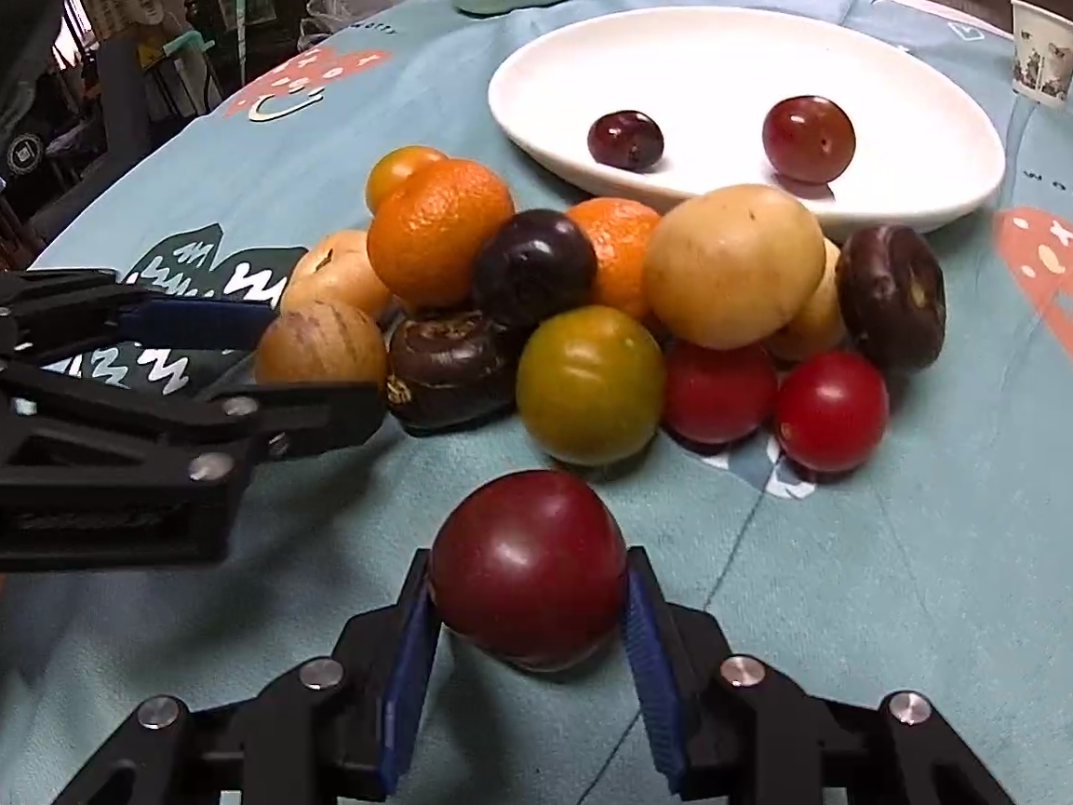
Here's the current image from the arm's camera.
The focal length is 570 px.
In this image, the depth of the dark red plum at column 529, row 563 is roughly 3.9 in.
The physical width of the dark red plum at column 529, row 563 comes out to 1.5 in.
